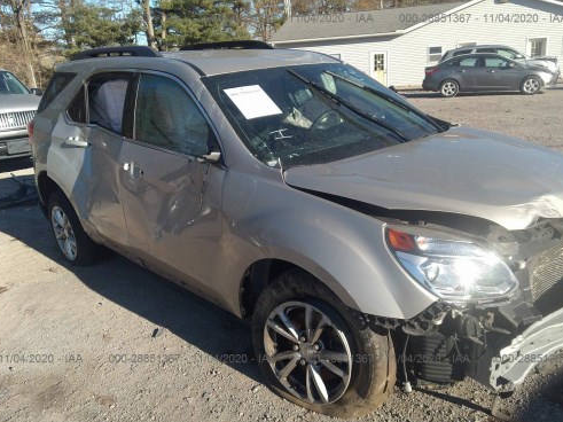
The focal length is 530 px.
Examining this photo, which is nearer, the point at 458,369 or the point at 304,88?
the point at 458,369

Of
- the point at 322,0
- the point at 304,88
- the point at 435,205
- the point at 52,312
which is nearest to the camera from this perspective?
the point at 435,205

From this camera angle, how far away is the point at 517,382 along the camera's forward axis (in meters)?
2.37

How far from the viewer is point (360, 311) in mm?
2454

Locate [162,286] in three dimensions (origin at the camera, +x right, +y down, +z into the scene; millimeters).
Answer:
(-1036, 654, 4670)

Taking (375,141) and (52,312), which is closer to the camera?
(375,141)

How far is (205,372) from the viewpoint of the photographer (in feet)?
11.1

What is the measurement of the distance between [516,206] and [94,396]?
2.62m

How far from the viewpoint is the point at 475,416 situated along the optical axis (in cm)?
281

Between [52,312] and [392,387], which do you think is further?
[52,312]

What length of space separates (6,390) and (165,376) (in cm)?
100

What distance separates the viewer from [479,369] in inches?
93.6

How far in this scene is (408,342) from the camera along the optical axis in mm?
2593

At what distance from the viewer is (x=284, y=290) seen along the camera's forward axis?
9.23 ft

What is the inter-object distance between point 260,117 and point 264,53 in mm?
987

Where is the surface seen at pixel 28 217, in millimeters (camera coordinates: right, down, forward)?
(-3263, 82, 6973)

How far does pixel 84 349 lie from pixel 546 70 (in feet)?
68.9

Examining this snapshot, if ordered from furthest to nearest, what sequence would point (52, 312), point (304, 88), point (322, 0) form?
point (322, 0) → point (52, 312) → point (304, 88)

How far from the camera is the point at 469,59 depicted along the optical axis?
21.5 meters

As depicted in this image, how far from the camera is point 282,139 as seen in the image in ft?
10.4

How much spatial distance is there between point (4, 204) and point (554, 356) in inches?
273

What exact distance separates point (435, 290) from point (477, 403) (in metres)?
1.00

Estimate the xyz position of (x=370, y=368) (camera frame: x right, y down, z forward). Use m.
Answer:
(0.43, 0.76, 2.57)
